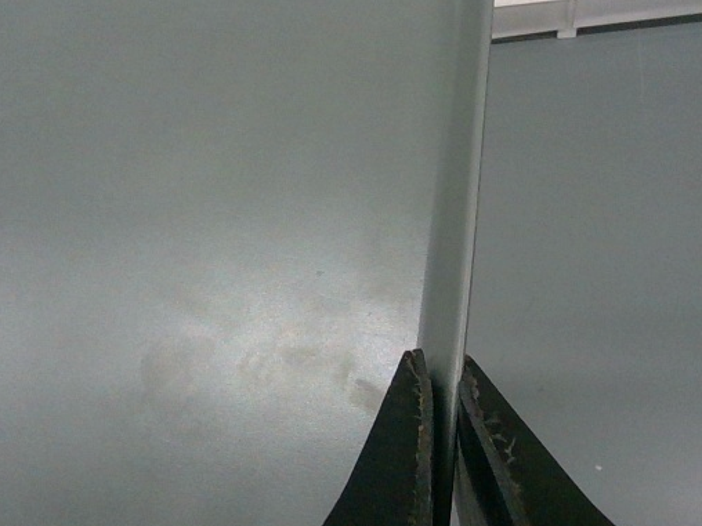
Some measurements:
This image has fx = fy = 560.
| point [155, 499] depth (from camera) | 4 inches |
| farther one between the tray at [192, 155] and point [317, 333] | the tray at [192, 155] |
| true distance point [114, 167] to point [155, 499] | 3 inches |
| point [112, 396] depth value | 5 inches |
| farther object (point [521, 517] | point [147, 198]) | point [147, 198] |
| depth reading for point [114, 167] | 5 inches |
